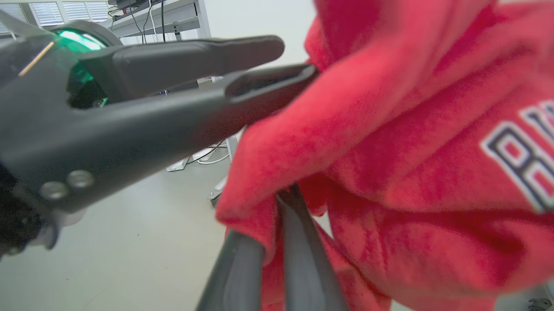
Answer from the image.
**Question:** Give me the range from the camera to the surface at (x=98, y=54).
(A) 15.0 centimeters (B) 8.0 centimeters (C) 4.2 centimeters (D) 28.3 centimeters
**Answer:** (B) 8.0 centimeters

**Question:** Could you check which is nearer to the camera, the surface at (x=112, y=247) or the surface at (x=129, y=284)?
(A) the surface at (x=112, y=247) (B) the surface at (x=129, y=284)
**Answer:** (B) the surface at (x=129, y=284)

**Question:** Give me the depth of the surface at (x=128, y=31).
(A) 111.1 centimeters (B) 171.6 centimeters (C) 265.0 centimeters
**Answer:** (A) 111.1 centimeters

**Question:** closest to cam between the surface at (x=197, y=192) and the surface at (x=137, y=251)?
(A) the surface at (x=197, y=192) (B) the surface at (x=137, y=251)
**Answer:** (B) the surface at (x=137, y=251)

**Question:** From the camera, how far is the surface at (x=215, y=14)?
(A) 102.4 centimeters (B) 41.9 centimeters (C) 65.5 centimeters (D) 160.1 centimeters
**Answer:** (C) 65.5 centimeters

**Question:** what is distance between the surface at (x=197, y=192) and the surface at (x=128, y=31)
(A) 96.1 centimeters (B) 59.3 centimeters
**Answer:** (A) 96.1 centimeters

